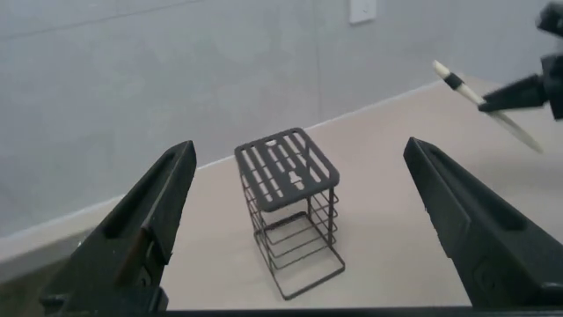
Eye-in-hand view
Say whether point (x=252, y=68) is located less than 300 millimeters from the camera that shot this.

No.

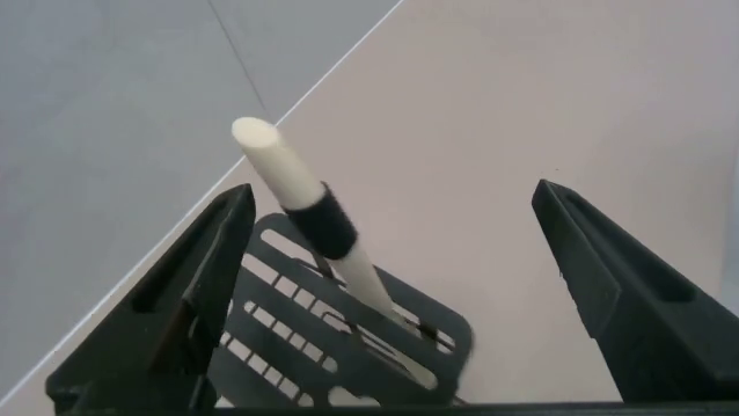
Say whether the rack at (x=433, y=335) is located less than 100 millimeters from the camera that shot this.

No.

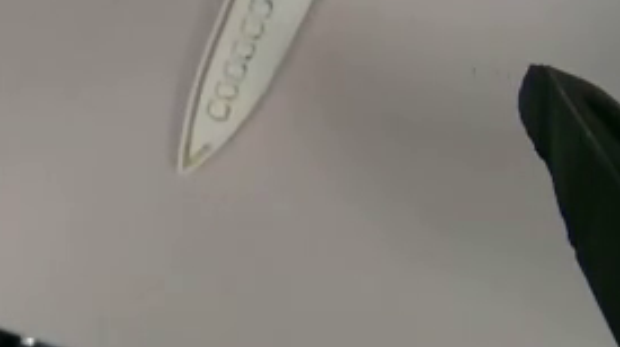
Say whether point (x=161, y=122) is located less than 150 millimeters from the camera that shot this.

No.

